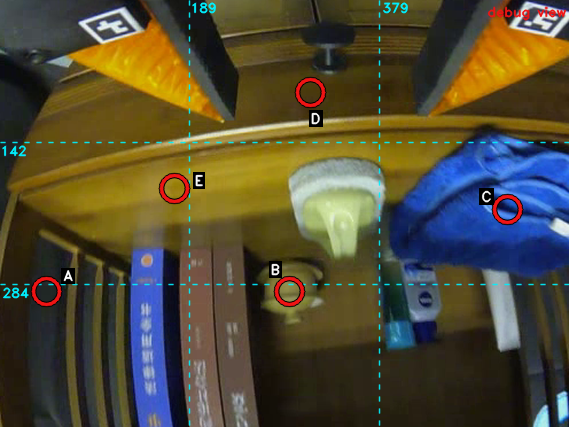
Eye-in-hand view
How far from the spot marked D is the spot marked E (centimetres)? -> 13.2
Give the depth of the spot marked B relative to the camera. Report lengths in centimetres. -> 44.9
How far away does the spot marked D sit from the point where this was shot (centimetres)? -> 24.2
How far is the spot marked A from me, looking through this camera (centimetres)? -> 77.1
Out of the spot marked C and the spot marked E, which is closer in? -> spot marked C
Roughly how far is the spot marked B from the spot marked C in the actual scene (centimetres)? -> 28.3
